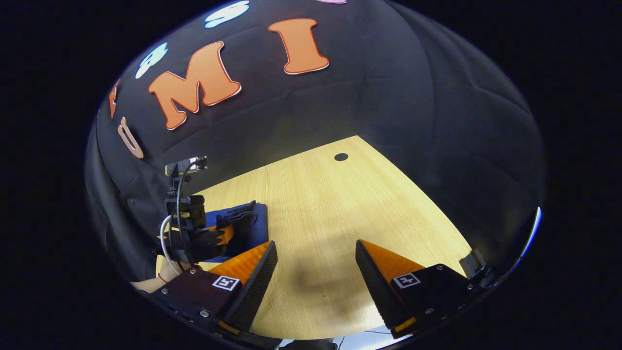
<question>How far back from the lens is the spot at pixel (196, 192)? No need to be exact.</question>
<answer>705 mm</answer>
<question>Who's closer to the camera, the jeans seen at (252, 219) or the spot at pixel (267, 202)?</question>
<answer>the jeans seen at (252, 219)</answer>
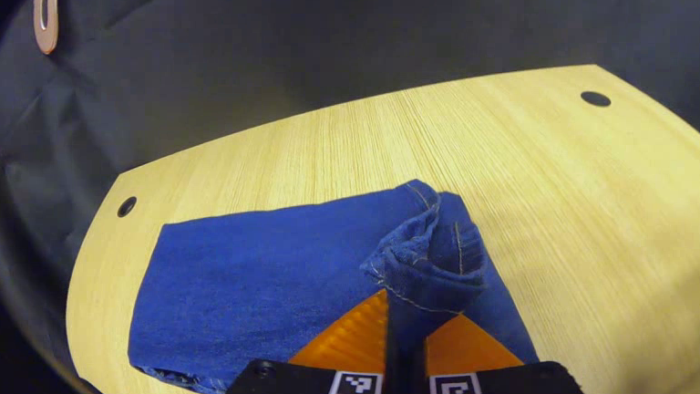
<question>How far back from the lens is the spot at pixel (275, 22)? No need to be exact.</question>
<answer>327 mm</answer>
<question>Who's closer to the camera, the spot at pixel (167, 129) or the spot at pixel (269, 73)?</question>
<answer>the spot at pixel (269, 73)</answer>
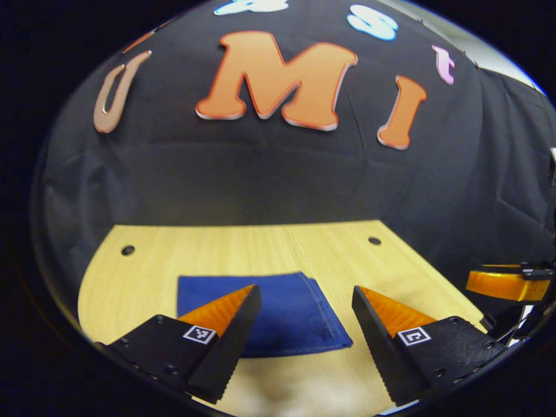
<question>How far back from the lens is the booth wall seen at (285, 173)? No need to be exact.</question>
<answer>523 mm</answer>
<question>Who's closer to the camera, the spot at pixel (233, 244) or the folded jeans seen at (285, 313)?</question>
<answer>the folded jeans seen at (285, 313)</answer>
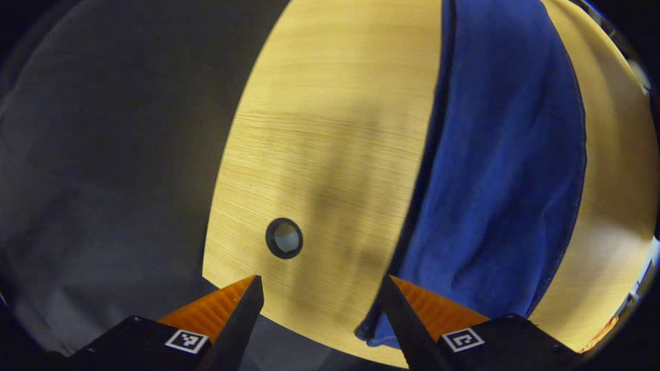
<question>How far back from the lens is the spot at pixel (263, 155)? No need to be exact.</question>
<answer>319 mm</answer>
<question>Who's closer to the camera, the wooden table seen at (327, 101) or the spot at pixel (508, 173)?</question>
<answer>the spot at pixel (508, 173)</answer>
